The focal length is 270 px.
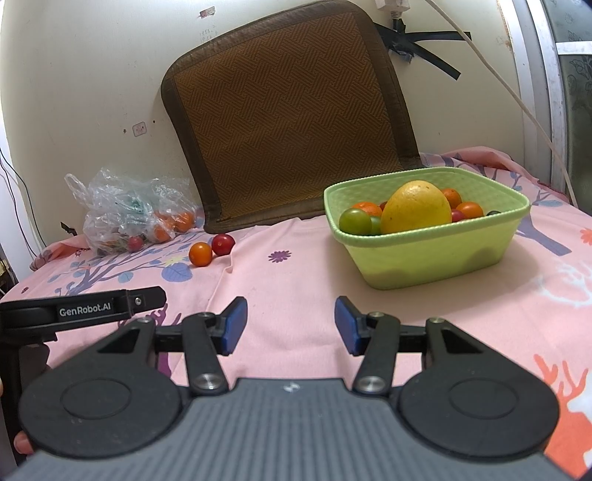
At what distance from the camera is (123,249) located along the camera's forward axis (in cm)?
46.2

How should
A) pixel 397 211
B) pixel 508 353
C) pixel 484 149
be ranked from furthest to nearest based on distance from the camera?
1. pixel 484 149
2. pixel 397 211
3. pixel 508 353

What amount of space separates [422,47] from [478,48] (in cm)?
12.7

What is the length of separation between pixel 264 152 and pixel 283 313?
0.315 m

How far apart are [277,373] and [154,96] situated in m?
0.518

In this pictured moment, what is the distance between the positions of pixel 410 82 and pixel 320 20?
0.601 feet

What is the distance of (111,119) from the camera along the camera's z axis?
1.517ft

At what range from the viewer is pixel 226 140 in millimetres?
451

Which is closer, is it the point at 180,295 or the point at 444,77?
the point at 180,295

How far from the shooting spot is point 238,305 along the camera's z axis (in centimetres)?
12.0

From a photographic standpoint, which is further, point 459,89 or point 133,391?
point 459,89

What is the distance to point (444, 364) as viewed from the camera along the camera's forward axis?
5.7cm

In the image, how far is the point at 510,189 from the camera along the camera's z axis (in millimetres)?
189

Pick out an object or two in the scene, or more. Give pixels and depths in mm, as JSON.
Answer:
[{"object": "big yellow fruit", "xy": [416, 207], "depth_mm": 193}]

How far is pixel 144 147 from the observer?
48.4 cm

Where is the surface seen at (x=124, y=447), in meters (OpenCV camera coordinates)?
(-0.030, 0.038, 0.032)

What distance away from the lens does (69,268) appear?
45.2 centimetres

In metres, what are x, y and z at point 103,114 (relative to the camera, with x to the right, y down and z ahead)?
(-0.404, -0.267, 0.458)
